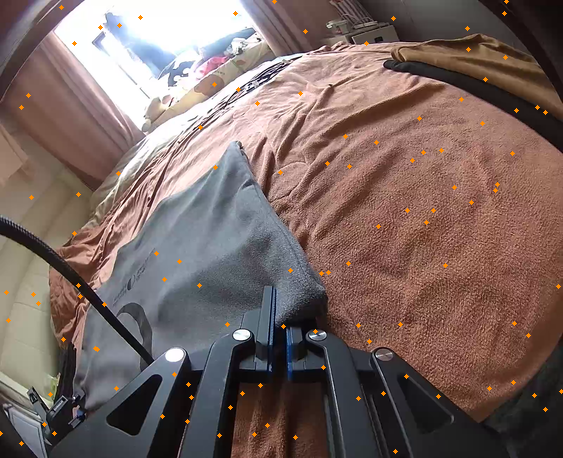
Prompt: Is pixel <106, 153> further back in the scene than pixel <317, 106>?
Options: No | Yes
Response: Yes

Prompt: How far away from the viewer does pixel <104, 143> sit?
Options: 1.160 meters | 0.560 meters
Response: 1.160 meters

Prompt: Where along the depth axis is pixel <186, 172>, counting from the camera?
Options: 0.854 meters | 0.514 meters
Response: 0.514 meters

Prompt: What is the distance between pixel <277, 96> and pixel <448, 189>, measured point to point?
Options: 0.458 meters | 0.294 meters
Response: 0.458 meters

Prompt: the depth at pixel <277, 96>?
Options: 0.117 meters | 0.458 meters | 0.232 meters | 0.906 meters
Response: 0.458 meters

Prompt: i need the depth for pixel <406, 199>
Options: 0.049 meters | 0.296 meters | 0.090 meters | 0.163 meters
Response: 0.163 meters

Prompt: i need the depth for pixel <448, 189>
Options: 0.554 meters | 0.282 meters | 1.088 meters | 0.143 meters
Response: 0.143 meters

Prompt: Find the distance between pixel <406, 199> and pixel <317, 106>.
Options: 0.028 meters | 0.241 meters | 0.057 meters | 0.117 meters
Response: 0.241 meters

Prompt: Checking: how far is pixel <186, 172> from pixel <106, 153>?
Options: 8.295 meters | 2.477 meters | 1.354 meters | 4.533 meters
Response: 1.354 meters

